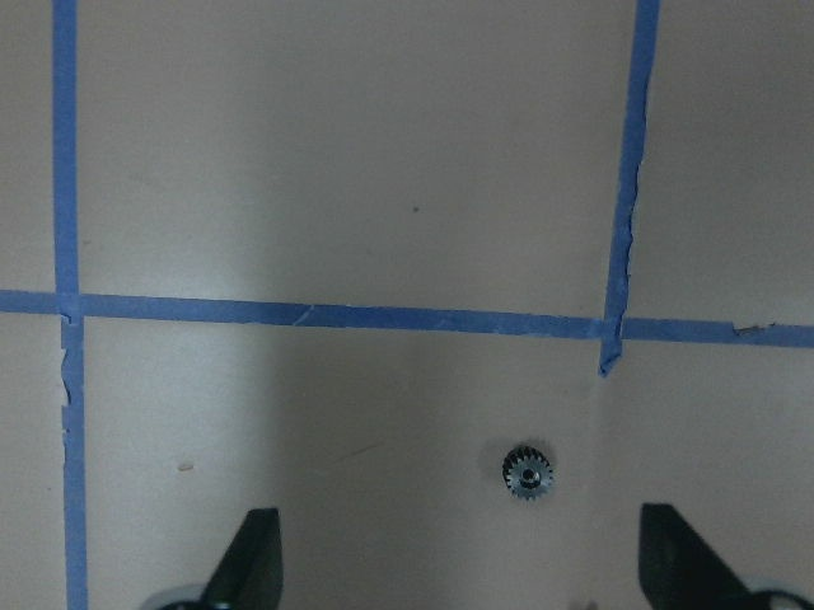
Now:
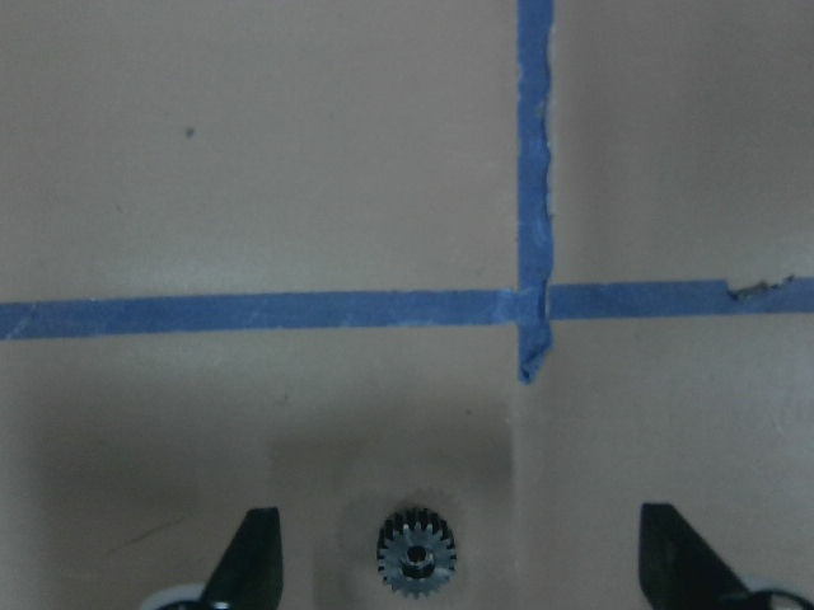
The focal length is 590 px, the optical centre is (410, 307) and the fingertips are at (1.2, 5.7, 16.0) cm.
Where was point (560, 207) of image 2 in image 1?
[634, 271]
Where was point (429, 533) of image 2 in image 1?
[539, 461]
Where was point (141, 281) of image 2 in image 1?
[378, 297]
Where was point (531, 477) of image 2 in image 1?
[600, 435]
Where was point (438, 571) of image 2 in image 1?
[542, 484]
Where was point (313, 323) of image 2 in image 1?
[477, 330]
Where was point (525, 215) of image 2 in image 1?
[613, 274]
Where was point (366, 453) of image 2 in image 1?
[501, 410]
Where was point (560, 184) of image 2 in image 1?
[636, 257]
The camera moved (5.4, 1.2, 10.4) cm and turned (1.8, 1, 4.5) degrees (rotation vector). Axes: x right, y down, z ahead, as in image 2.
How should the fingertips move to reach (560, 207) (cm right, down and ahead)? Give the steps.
Same point in image 1: (634, 271)
Lens distortion: small
Corrected for the turn = (634, 271) rotated by (-1.8, -1, -4.5) degrees = (619, 273)
Parallax in y = 273 - 207 = 66 px
Pixels from centre = 273 - 307 = -34 px
Depth = (focal length × move down - pixels from centre × move ahead) / parallax = (590 × 1.2 - (-34) × 10.4) / 66 = (708 - (-353.6)) / 66 = 1061.6 / 66 = 16.1 cm
Right of the camera = (x - centre x) × depth / focal length = (560 - 410) × 16.1 / 590 = 4.1 cm
Down from the camera = (y - centre y) × depth / focal length = (207 - 307) × 16.1 / 590 = -2.7 cm
Offset = (right, down, depth) - fingertips = (4.1, -2.7, 16.1) - (1.2, 5.7, 16.0) = (2.9, -8.4, 0.1) cm
Between the fingers? no
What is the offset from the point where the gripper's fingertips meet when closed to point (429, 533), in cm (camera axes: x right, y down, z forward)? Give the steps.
Same point in image 1: (539, 461)
Lens distortion: small
Corrected for the turn = (539, 461) rotated by (-1.8, -1, -4.5) degrees = (542, 470)
Parallax in x = 542 - 429 = 113 px
Pixels from centre = 542 - 410 = 132 px
Depth = (focal length × move right - pixels from centre × move ahead) / parallax = (590 × 5.4 - 132 × 10.4) / 113 = (3186 - 1372.8) / 113 = 1813.2 / 113 = 16.0 cm
Right of the camera = (x - centre x) × depth / focal length = (429 - 410) × 16.0 / 590 = 0.5 cm
Down from the camera = (y - centre y) × depth / focal length = (533 - 307) × 16.0 / 590 = 6.1 cm
Offset = (right, down, depth) - fingertips = (0.5, 6.1, 16.0) - (1.2, 5.7, 16.0) = (-0.7, 0.4, 0.0) cm
Between the fingers? yes
